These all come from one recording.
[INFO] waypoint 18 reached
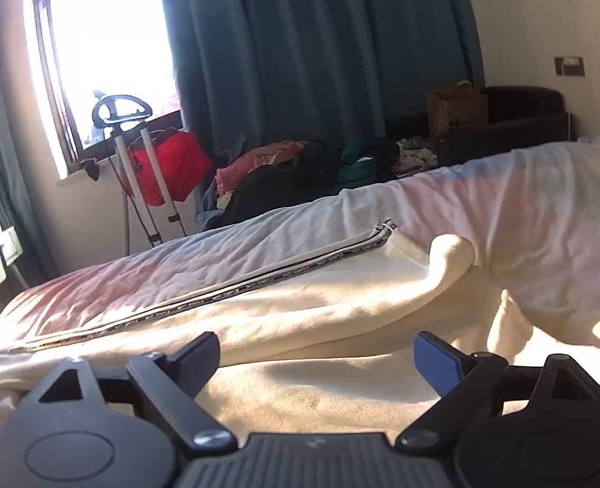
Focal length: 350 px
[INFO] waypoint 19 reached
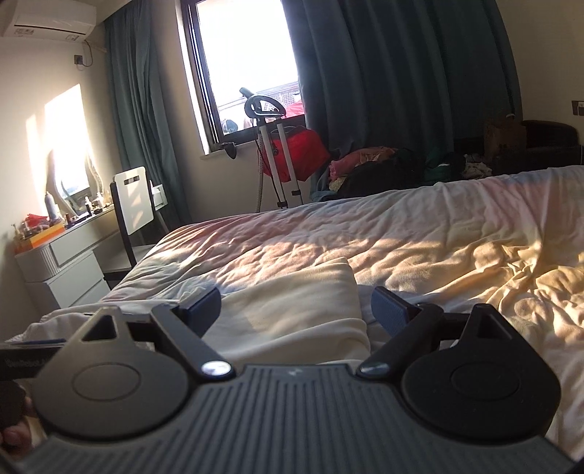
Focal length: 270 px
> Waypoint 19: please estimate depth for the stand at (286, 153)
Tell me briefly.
Maybe 142 centimetres.
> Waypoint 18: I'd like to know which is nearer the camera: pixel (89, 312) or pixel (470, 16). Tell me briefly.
Pixel (89, 312) is in front.
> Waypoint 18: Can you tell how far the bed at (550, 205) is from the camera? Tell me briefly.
It's about 50 centimetres away.
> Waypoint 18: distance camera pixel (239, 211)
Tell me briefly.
Estimated at 123 centimetres.
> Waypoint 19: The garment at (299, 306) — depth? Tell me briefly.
31 centimetres or so.
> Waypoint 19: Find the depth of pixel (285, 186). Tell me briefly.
Around 152 centimetres.
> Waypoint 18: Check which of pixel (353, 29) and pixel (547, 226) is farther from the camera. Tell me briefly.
That would be pixel (353, 29).
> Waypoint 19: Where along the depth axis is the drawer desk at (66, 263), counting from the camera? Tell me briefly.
The camera is 96 centimetres from the drawer desk at (66, 263).
